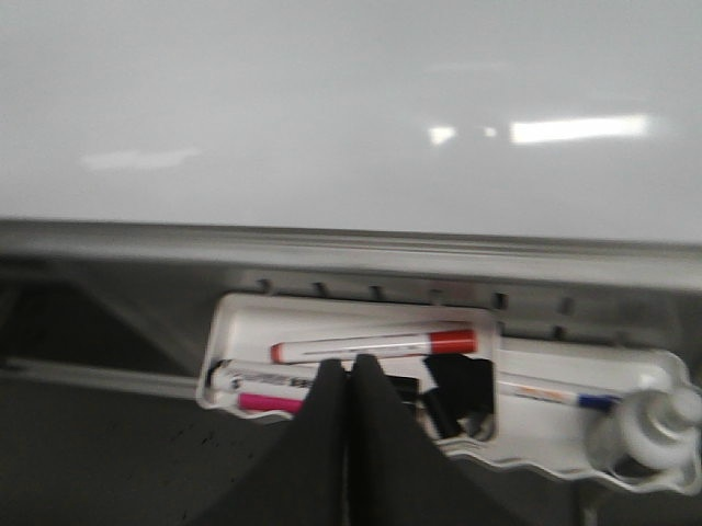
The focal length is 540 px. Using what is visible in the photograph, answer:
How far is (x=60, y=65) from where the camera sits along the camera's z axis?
0.774 feet

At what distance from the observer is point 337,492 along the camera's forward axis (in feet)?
0.223

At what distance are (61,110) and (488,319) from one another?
0.269 metres

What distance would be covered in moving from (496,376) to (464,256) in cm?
14.3

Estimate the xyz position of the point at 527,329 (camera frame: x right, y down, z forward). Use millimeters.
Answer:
(117, 53, 367)

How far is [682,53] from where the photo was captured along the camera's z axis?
0.183 m

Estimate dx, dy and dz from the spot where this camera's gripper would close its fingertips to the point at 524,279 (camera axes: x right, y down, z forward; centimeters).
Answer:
(6.7, -2.0, 9.8)

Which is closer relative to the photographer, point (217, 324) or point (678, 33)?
point (678, 33)

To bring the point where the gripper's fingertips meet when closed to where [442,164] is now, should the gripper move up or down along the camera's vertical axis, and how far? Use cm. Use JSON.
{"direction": "up", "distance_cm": 6.6}

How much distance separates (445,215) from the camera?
216mm

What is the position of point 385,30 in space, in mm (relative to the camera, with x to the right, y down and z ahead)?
(11, -83, 201)

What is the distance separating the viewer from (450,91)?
0.664ft

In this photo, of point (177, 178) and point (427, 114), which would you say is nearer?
point (427, 114)

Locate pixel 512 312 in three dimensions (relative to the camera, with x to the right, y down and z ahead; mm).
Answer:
(102, 40, 348)

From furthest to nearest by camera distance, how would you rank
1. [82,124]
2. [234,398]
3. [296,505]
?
[234,398] > [82,124] > [296,505]

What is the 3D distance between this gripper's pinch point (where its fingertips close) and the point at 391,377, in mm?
239

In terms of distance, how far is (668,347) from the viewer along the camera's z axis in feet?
1.154

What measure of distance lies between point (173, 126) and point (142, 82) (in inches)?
0.86

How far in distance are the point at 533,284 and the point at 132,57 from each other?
19.0cm

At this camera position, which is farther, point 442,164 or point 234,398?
point 234,398

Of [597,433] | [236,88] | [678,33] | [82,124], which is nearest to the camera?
[678,33]

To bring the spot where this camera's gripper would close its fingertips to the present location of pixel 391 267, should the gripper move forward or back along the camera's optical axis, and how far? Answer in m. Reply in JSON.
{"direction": "forward", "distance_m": 0.111}

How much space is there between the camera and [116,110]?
0.236 m

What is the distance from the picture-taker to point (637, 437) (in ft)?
0.896

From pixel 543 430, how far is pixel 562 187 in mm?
220

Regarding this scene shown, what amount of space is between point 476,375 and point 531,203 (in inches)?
6.48

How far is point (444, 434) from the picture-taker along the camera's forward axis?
328mm
